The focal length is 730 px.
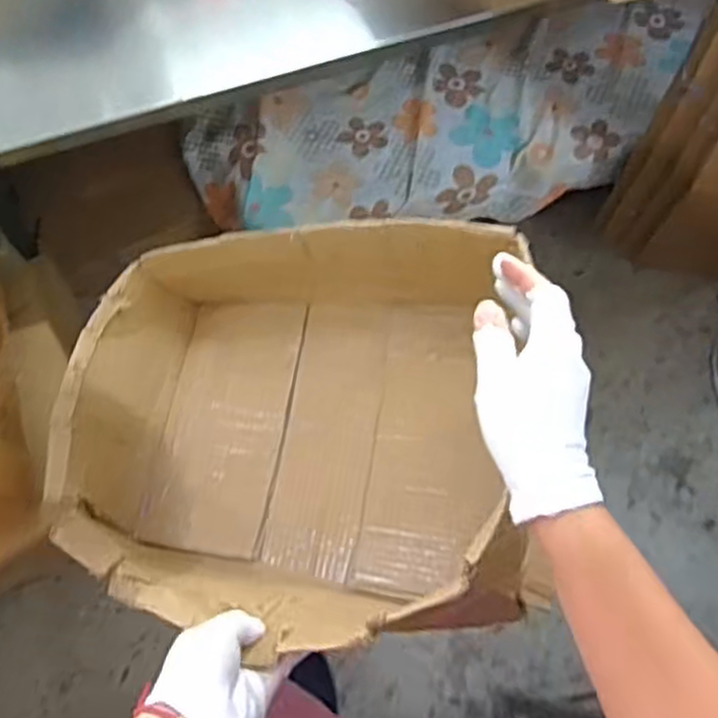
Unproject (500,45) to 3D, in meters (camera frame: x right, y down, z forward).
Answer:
(0.286, -0.644, 1.428)

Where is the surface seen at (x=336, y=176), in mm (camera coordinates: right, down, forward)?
(-46, -343, 1306)

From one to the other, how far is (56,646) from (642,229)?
49.90 inches

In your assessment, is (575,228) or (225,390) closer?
(225,390)

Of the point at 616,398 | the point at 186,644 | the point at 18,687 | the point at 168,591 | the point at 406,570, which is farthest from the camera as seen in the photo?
the point at 616,398

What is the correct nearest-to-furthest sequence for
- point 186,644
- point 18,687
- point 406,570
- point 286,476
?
1. point 186,644
2. point 406,570
3. point 286,476
4. point 18,687

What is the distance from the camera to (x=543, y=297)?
461 millimetres

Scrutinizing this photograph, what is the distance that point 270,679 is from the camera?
1.828 feet

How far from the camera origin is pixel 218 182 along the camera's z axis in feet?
4.364

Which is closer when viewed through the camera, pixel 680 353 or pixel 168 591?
pixel 168 591

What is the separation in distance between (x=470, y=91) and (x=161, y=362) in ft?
3.012

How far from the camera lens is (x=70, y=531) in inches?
24.78

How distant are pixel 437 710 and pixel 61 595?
2.013 ft

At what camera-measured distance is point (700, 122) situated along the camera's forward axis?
122.3cm

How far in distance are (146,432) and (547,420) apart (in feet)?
1.523

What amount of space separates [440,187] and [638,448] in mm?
577

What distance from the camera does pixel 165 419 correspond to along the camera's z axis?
786 mm

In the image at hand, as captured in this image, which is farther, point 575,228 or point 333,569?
point 575,228

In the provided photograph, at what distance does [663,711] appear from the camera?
402 millimetres

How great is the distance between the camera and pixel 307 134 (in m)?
1.326

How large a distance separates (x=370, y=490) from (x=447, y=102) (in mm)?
934

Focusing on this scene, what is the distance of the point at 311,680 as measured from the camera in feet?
3.642

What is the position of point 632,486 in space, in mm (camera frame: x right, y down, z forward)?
(458, 198, 1393)
